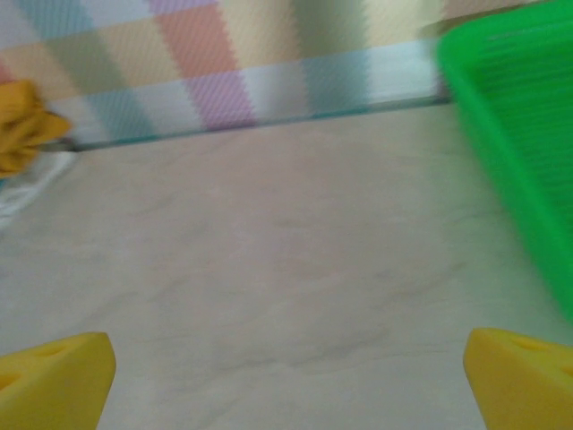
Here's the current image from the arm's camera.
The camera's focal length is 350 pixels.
Where along the depth axis is pixel (x=145, y=75), counting from the camera?
About 20.0 in from the camera.

Estimate how far from the lens pixel (x=489, y=341) is.
Close to 3.2 in.

Find the depth of pixel (x=371, y=182).
Estimated at 16.2 in.

Depth of pixel (x=157, y=297) from the viewer?
Close to 14.7 in.

Quick one: pixel (x=422, y=20) nearer the lens than pixel (x=550, y=275)? (Y/N)
N.

Quick one: depth of pixel (x=133, y=285)?
Depth: 15.4 in.

